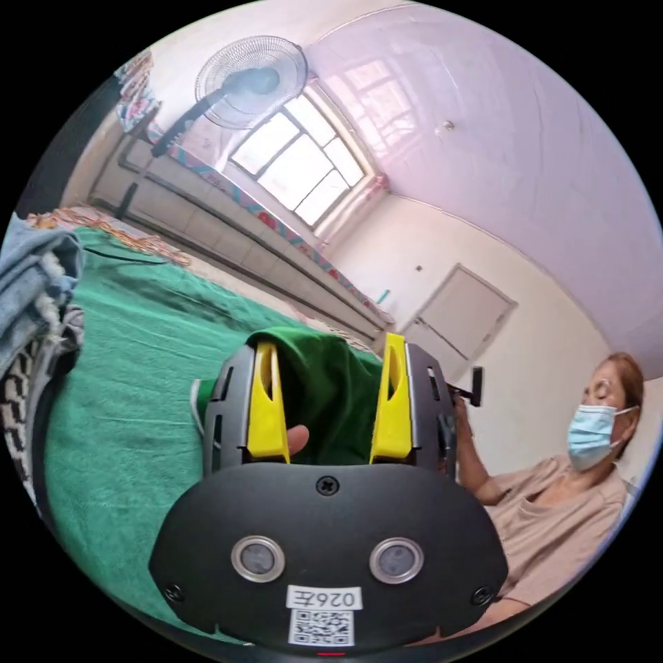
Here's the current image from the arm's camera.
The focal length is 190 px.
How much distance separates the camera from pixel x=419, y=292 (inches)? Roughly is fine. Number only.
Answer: 171
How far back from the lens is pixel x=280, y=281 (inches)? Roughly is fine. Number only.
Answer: 92
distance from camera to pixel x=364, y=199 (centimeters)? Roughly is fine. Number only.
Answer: 486
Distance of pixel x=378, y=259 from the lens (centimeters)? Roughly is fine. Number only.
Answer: 505
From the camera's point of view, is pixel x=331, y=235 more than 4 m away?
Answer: yes
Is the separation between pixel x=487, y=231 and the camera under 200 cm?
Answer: no
